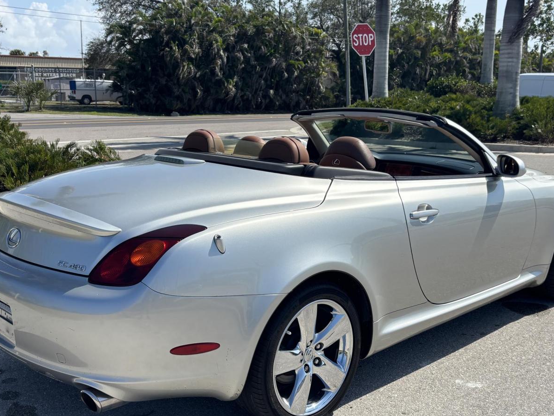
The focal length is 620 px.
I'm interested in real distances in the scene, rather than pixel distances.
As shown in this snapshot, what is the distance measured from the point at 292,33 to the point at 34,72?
16186mm

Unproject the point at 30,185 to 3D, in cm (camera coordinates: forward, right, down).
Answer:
(337, -133, -12)

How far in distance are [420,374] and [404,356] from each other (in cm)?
28

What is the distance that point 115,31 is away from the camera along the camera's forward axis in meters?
34.7

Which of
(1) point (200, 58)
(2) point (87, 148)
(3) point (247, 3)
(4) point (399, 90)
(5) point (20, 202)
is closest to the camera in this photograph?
(5) point (20, 202)

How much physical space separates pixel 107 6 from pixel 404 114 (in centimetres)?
4332

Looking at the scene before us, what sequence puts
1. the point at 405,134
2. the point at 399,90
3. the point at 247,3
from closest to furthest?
the point at 405,134 → the point at 399,90 → the point at 247,3

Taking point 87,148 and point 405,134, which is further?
point 87,148

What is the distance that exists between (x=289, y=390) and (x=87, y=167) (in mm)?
1811

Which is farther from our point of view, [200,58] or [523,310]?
[200,58]

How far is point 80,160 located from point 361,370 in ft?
18.9

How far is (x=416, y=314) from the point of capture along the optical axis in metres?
3.44

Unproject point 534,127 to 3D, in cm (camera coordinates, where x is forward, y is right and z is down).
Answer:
(1646, 680, -214)

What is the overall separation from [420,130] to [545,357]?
1.62m

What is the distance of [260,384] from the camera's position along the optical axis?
2.70 meters

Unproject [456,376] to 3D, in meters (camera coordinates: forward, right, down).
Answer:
(3.58, 1.04, 0.97)

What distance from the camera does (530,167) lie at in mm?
12899

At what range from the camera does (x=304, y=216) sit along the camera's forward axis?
2871 mm

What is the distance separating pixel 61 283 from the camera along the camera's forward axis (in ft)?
8.49

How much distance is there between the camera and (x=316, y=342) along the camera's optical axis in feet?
9.64

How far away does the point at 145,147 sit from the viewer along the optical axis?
15.5 meters

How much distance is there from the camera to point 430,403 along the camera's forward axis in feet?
10.7

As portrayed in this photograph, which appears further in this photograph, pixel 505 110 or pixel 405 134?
pixel 505 110
